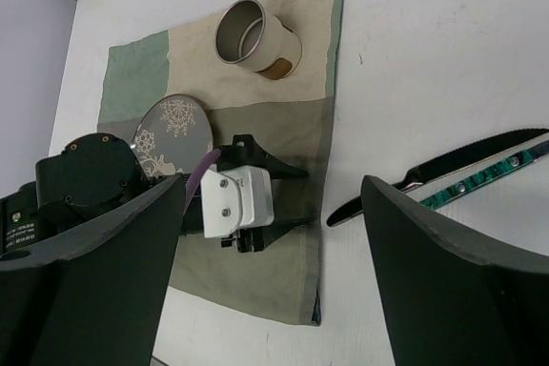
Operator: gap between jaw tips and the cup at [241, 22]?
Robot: 345 millimetres.
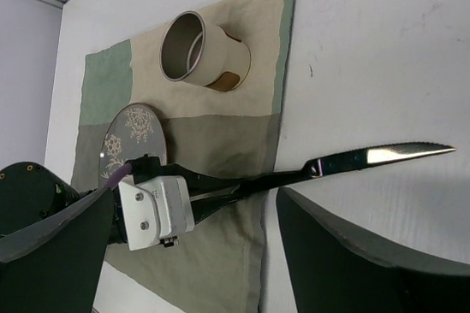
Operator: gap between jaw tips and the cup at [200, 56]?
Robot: 227 millimetres.
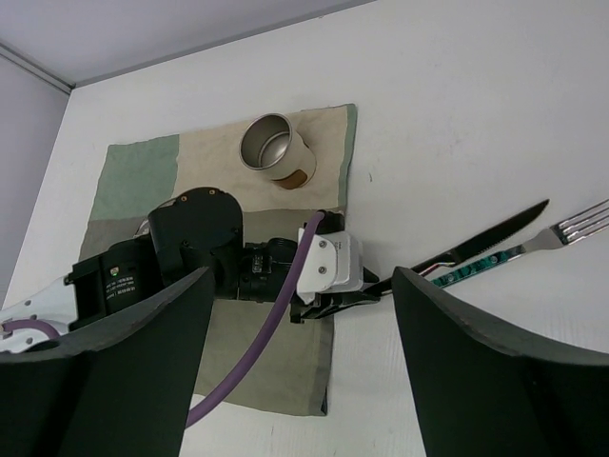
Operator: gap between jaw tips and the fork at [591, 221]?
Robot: 343 millimetres.
